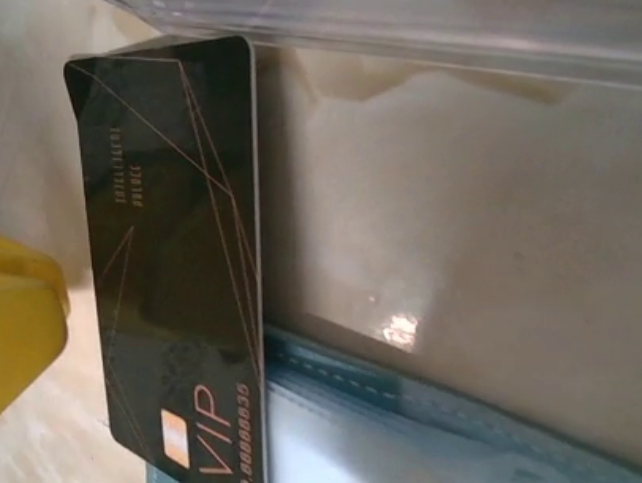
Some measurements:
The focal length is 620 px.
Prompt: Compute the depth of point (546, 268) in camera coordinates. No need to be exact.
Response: 85 mm

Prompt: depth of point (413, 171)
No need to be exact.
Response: 92 mm

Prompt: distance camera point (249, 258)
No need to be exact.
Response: 102 mm

